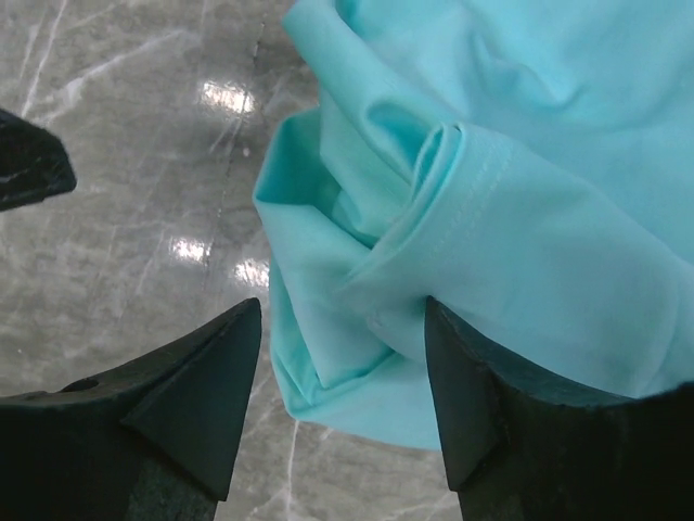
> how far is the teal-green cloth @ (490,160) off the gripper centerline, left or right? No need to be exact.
Probably 0.04 meters right.
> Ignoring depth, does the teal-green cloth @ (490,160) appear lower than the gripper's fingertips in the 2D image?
No.
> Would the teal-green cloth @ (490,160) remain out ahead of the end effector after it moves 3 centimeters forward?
no
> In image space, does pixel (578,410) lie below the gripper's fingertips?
Yes.
